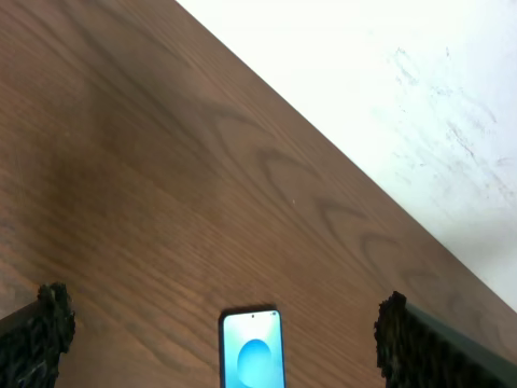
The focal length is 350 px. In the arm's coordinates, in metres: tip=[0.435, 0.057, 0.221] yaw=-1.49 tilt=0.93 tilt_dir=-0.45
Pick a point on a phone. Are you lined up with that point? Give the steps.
Phone: pixel (251, 349)
Where the gripper would land if it went straight down: (62, 307)
Offset right in the picture ≈ 0.182 m
Offset up in the picture ≈ -0.039 m
Picture right, in the arm's axes = (cos(yaw), sin(yaw)) = (cos(-1.49), sin(-1.49)) = (0.081, -0.997)
Picture up, in the arm's axes = (-sin(yaw), cos(yaw)) = (0.997, 0.081)
Move = offset right · picture right + offset up · picture up = 0.182 · (0.081, -0.997) + (-0.039) · (0.997, 0.081) = (-0.024, -0.185) m
Goal = tip + move = (0.435, 0.057) + (-0.024, -0.185) = (0.411, -0.128) m
Length of the move = √((-0.024)² + (-0.185)²) = 0.187 m
Lined up (within 0.02 m)? 0.187 ≥ 0.02, so no
